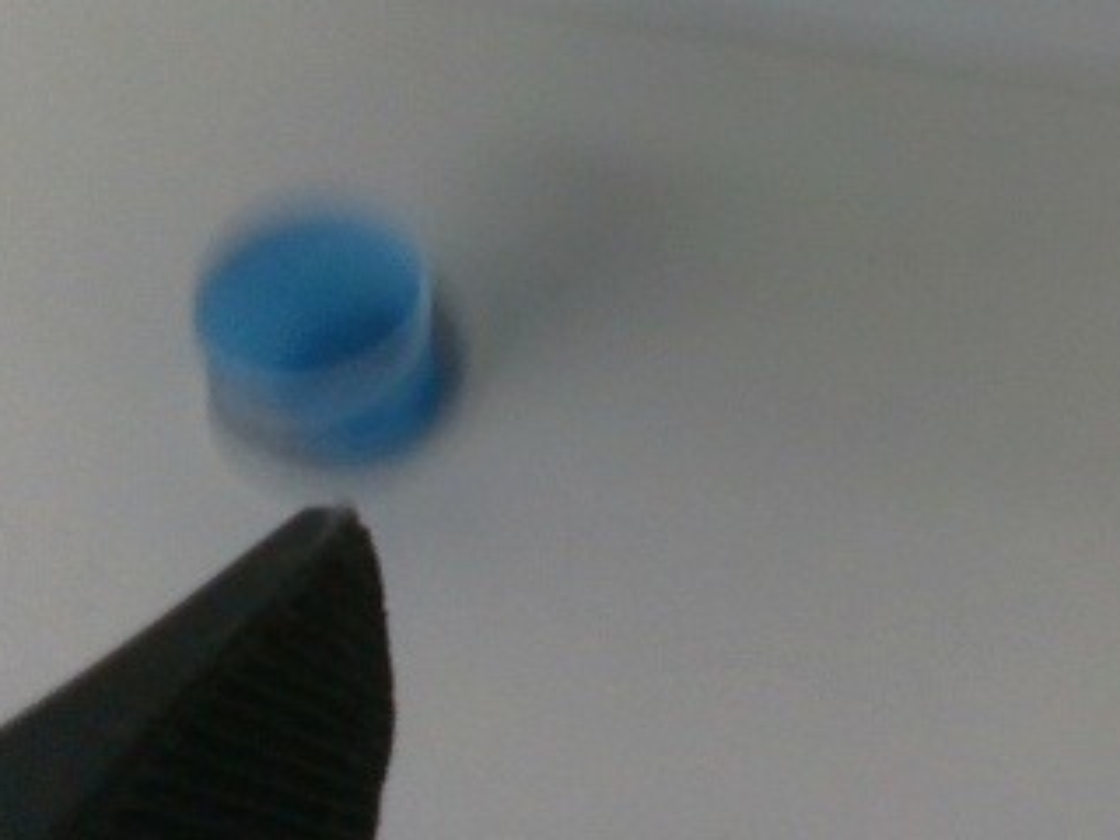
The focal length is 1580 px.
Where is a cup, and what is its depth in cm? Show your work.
Position in the image: (316, 323)
Edges: (278, 206), (365, 465)
Span in pixels = sqrt((365 - 278)^2 + (465 - 206)^2) = 273 px
Real span ≈ 9.6 cm
Distance = focal length * real span / span in pixels = 1580 * 9.6 / 273 = 55.6 cm
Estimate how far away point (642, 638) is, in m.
0.521
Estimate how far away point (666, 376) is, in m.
0.573
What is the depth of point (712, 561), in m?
0.535
